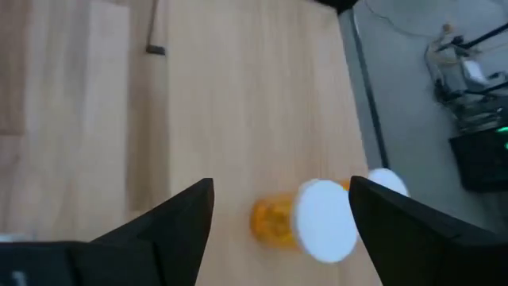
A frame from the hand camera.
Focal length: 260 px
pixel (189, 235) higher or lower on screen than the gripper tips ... lower
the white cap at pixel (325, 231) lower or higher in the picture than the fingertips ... lower
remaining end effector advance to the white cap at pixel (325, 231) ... 2.2 centimeters
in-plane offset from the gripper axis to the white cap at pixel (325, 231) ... 2.7 centimeters to the right, 4.0 centimeters down
